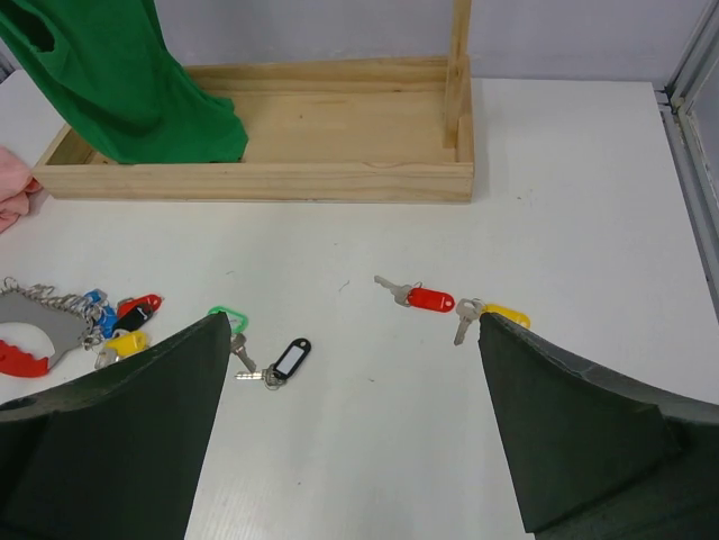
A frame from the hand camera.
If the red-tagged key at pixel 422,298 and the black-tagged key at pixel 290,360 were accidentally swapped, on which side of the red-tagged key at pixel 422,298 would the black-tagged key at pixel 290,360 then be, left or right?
right

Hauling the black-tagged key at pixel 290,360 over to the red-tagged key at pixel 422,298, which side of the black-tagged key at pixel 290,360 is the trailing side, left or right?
left

